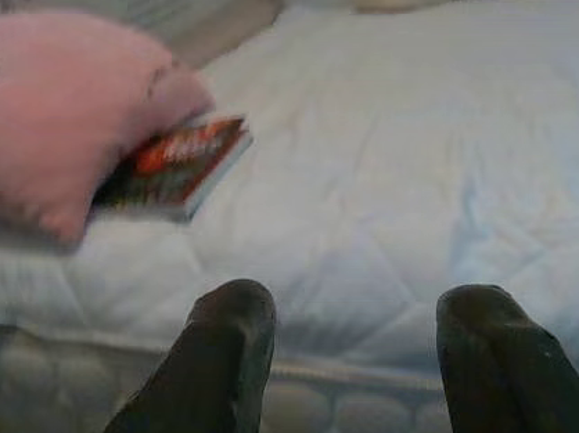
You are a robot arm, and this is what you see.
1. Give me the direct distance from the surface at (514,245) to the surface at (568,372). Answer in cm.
40.4 cm or so.
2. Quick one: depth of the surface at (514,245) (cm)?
About 44.4 cm.
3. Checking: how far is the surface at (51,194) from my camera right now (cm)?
Maybe 55.9 cm.
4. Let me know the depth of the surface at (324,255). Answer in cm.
Approximately 47.9 cm.
